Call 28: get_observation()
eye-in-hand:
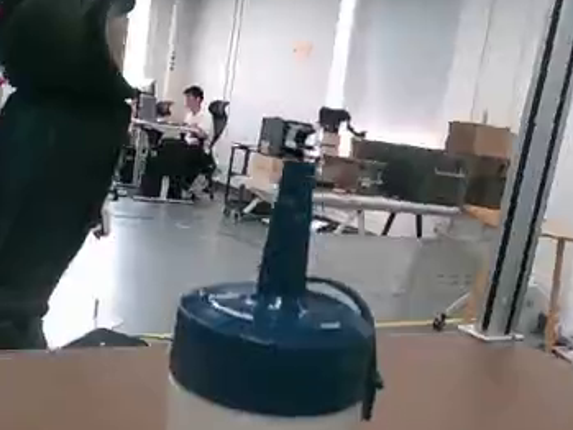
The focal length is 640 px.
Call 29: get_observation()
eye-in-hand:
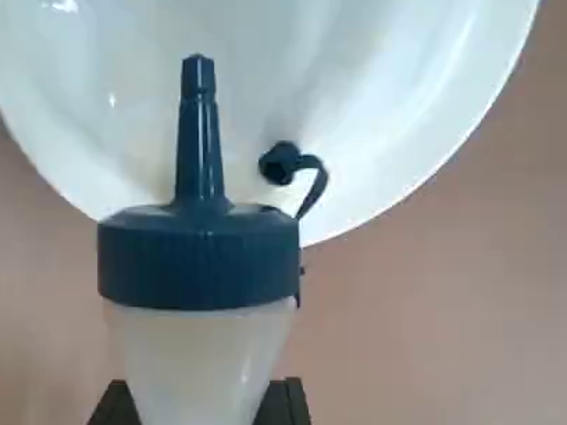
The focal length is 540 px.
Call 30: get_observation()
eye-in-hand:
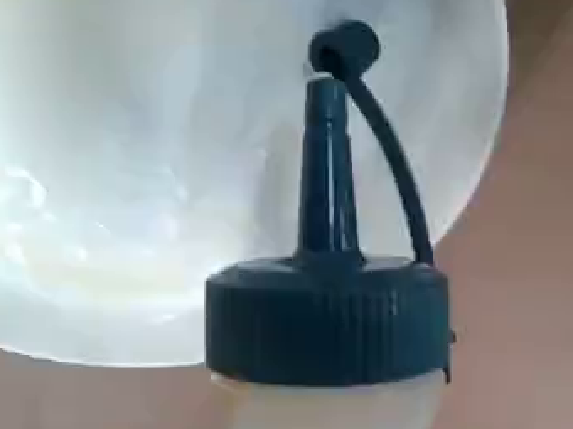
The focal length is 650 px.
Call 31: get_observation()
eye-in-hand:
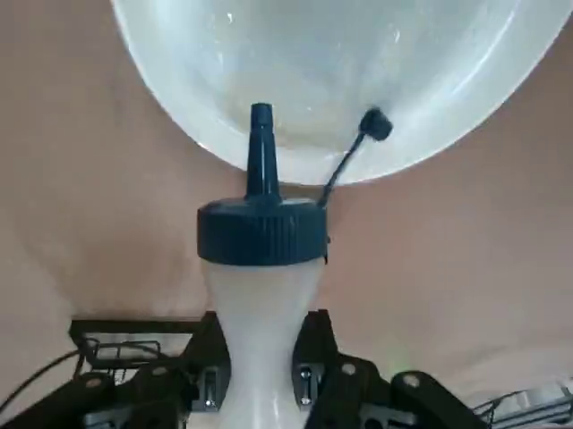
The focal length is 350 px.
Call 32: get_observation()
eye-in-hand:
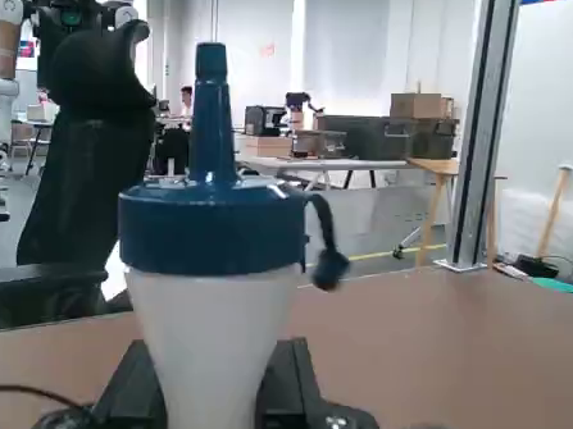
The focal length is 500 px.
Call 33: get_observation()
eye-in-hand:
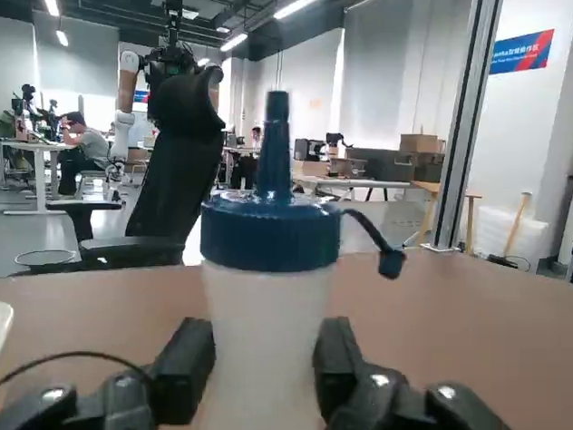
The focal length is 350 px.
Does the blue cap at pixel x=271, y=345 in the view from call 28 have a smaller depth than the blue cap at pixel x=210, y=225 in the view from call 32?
no
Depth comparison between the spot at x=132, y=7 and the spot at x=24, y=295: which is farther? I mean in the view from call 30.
the spot at x=24, y=295
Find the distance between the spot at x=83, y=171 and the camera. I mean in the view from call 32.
1.08 meters
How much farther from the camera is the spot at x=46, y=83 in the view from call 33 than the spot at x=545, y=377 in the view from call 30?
5.38 meters
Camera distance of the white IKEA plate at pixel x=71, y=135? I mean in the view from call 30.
0.19 meters
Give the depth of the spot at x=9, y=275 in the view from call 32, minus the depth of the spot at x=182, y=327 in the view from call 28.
0.65 meters
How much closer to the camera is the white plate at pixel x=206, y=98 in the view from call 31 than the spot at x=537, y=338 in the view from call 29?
0.22 meters
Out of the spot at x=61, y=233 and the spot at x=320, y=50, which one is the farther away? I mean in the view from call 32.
the spot at x=320, y=50
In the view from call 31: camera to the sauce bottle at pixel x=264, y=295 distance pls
0.11 meters
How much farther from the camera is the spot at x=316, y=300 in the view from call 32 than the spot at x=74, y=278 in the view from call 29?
0.36 meters
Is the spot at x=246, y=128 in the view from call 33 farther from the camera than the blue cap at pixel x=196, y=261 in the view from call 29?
yes
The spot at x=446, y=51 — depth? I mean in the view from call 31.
0.17 meters
